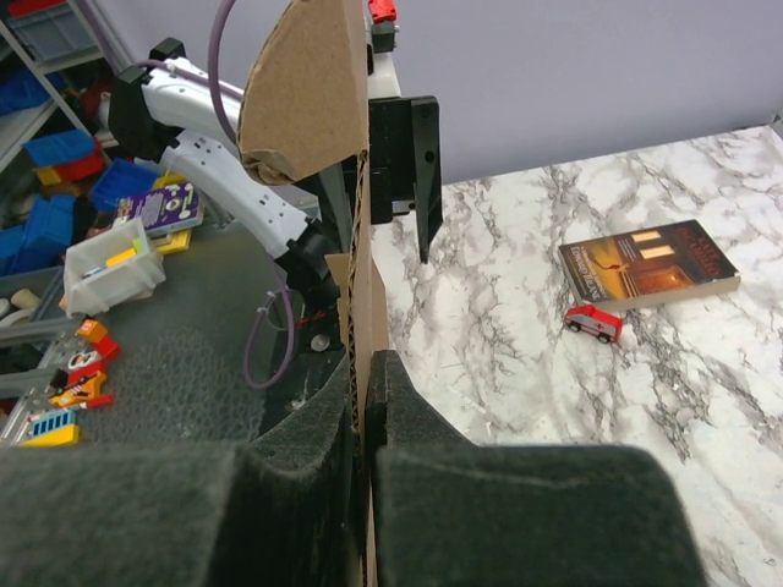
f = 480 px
Tell me how long the dark book located at <667, 263> is, end to end.
About 19.9cm.
How much is the distance from the small red toy car located at <589, 318> to the dark book located at <667, 263>?
Approximately 14.9cm.
Depth estimate for the small red toy car located at <589, 318>, please.
60.9cm or so.
